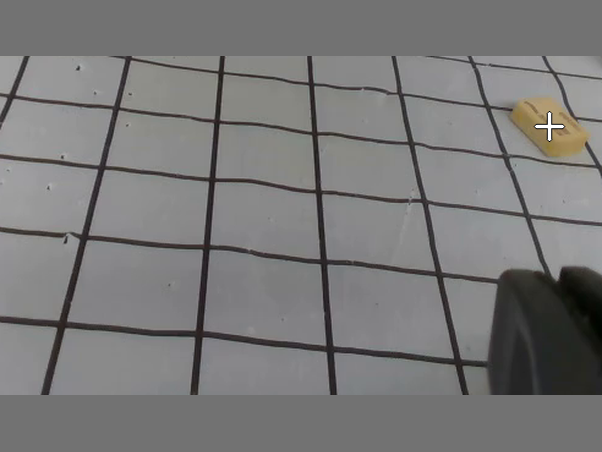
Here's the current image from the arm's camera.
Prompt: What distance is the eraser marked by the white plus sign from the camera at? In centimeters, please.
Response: 41.2

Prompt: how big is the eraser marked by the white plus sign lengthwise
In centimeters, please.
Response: 4.2

